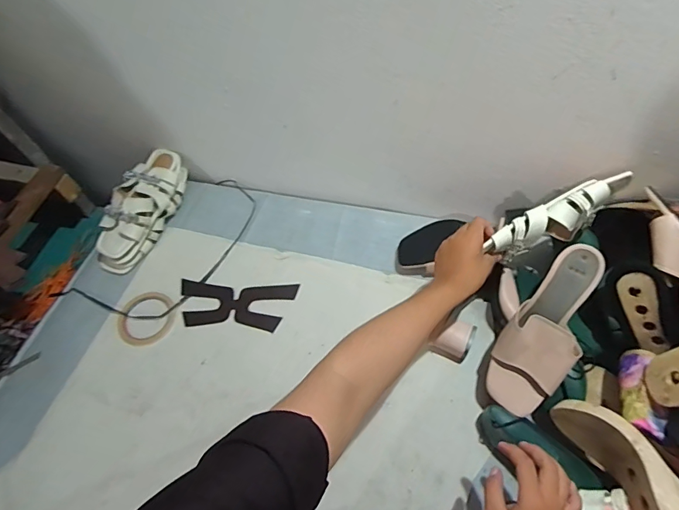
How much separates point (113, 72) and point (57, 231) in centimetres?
39.4

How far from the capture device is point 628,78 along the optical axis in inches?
19.60

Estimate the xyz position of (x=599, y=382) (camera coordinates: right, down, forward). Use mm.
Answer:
(367, 179, 582)

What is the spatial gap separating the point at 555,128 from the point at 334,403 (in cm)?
48.0

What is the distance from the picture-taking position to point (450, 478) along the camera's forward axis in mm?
582

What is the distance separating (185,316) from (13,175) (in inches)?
20.74

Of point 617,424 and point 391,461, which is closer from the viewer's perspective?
point 617,424

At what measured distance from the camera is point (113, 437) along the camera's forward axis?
25.99 inches

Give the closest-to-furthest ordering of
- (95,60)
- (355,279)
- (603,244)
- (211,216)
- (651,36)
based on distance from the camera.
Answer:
1. (651,36)
2. (603,244)
3. (355,279)
4. (211,216)
5. (95,60)

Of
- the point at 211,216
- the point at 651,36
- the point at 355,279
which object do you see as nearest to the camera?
the point at 651,36

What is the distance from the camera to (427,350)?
680 millimetres

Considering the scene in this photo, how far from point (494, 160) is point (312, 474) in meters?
0.555

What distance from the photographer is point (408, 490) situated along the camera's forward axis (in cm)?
58.4

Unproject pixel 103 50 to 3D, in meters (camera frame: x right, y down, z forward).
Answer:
(-0.515, -0.451, 1.015)

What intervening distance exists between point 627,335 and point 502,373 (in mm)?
170

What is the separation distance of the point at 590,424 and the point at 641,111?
401mm

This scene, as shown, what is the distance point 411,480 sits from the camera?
1.936 feet

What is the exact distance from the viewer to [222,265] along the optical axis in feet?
2.718

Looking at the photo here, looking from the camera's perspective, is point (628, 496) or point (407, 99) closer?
point (628, 496)

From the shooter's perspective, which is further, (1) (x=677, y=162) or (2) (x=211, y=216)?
(2) (x=211, y=216)

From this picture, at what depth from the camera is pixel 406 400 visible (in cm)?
64.6

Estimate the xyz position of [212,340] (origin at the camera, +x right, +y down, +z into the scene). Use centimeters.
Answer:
(-20.8, 14.2, 74.5)

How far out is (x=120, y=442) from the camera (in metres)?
0.655
